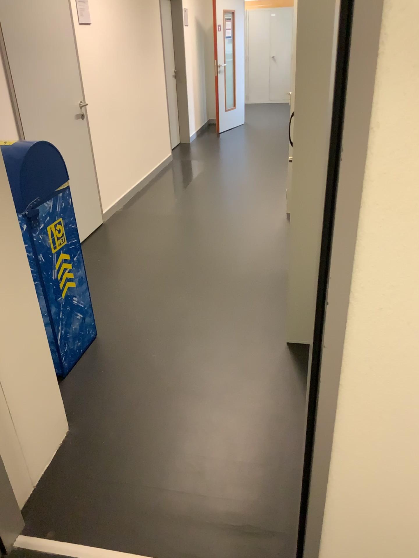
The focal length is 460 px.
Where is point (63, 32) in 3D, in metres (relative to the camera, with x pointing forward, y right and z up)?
(3.28, -1.03, 1.71)

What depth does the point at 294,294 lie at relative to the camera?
2406 millimetres

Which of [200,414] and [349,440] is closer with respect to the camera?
[349,440]

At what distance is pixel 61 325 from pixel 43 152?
80cm

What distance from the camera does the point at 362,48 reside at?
610 millimetres

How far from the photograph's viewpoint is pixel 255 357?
233 cm

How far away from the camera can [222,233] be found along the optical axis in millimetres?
3814

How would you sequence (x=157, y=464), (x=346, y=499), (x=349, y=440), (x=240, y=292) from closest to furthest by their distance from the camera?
(x=349, y=440) → (x=346, y=499) → (x=157, y=464) → (x=240, y=292)

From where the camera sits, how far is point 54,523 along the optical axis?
1.56 m

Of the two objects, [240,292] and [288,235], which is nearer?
[288,235]

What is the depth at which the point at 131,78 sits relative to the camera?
463cm

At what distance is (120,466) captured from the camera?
1758mm

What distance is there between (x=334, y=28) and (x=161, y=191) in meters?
4.16

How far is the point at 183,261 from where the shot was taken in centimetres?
338

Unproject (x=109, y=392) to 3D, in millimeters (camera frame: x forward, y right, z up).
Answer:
(2158, -463, -557)

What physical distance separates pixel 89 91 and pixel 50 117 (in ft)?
2.79

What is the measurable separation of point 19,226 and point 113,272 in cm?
173

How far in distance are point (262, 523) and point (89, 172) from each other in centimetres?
300

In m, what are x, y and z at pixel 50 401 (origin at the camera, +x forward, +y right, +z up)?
(1.79, -0.61, -0.50)

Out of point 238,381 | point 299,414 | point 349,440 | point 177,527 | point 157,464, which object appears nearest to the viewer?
point 349,440

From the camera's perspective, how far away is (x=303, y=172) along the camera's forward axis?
2.23 m

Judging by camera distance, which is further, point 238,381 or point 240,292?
point 240,292

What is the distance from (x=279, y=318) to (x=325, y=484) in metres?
1.63
